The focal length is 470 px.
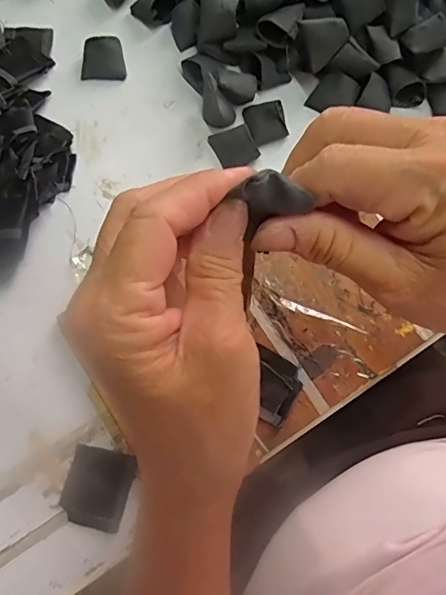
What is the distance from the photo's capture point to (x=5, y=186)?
14.83 inches

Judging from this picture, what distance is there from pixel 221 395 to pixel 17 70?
414 mm

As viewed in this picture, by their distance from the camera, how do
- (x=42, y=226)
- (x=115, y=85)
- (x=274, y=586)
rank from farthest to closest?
(x=115, y=85) → (x=42, y=226) → (x=274, y=586)

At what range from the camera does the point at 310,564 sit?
1.028 ft

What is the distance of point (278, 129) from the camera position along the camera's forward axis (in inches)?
16.73

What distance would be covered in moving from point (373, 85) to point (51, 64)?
306 millimetres

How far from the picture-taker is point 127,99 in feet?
1.46

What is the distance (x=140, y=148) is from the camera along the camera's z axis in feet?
1.42

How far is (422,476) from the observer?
1.117 ft

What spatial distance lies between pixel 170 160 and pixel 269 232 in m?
0.29

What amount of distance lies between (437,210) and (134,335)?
10.0 centimetres

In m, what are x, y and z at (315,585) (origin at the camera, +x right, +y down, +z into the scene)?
(0.058, 0.181, 0.301)

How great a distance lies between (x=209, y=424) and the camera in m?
0.15

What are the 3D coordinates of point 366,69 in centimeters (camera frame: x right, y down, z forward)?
(12.9, -20.6, 42.0)

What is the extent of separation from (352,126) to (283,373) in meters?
0.24

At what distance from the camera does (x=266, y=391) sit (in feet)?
1.19

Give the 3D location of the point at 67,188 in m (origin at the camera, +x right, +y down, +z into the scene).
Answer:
(-0.138, -0.097, 0.416)

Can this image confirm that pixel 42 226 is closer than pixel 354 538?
No

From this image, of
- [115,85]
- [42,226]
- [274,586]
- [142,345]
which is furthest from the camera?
[115,85]

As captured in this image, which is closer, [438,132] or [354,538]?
[438,132]

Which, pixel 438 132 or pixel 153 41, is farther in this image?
pixel 153 41

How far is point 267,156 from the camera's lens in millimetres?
431

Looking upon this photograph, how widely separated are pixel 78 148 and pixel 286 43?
211mm
